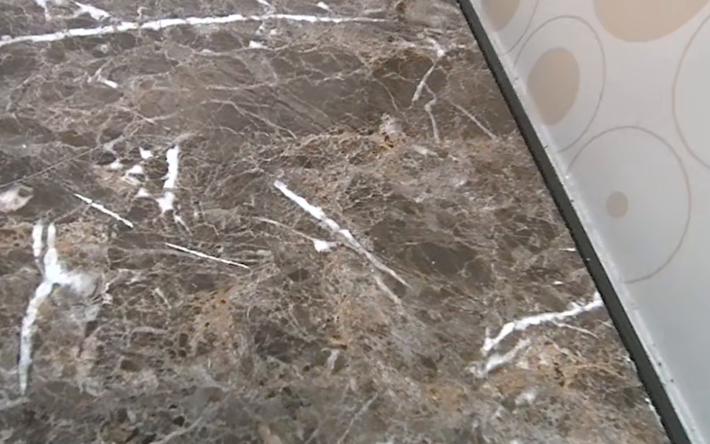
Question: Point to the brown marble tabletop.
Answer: (207,130)

